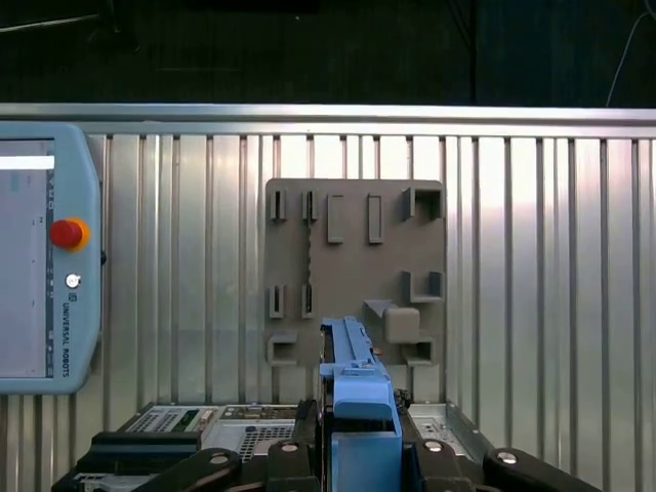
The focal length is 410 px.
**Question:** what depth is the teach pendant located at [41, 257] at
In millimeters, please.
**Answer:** About 435 mm

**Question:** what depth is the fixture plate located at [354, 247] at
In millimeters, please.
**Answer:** About 471 mm

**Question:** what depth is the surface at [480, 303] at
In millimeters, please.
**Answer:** About 484 mm

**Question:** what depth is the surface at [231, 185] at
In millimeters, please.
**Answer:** About 477 mm

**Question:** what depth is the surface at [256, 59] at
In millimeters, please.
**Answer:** About 1302 mm

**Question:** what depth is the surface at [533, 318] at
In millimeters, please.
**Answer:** About 485 mm

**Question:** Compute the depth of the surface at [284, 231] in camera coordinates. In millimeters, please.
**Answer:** About 470 mm

